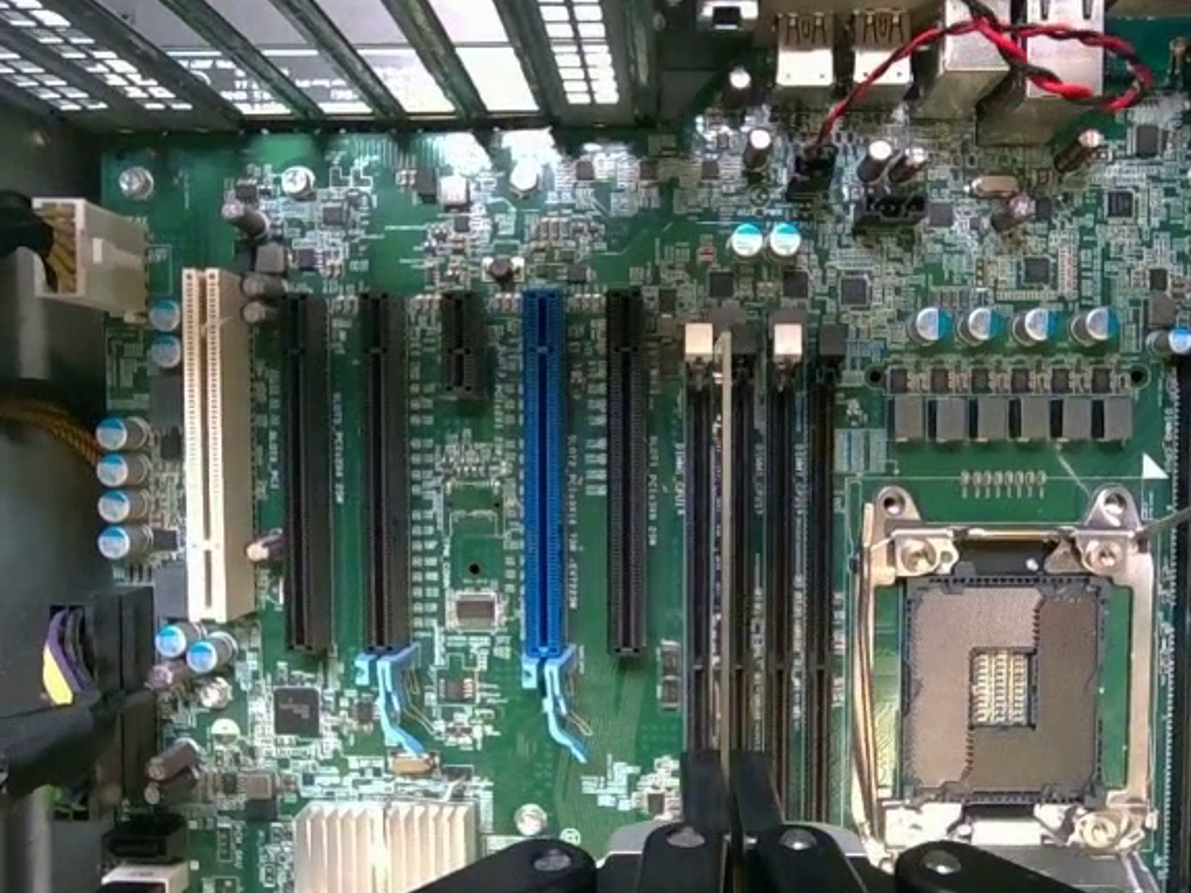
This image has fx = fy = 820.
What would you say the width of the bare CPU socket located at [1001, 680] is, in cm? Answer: 4.8 centimeters.
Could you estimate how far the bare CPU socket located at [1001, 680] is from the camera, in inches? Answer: 8.2 inches.
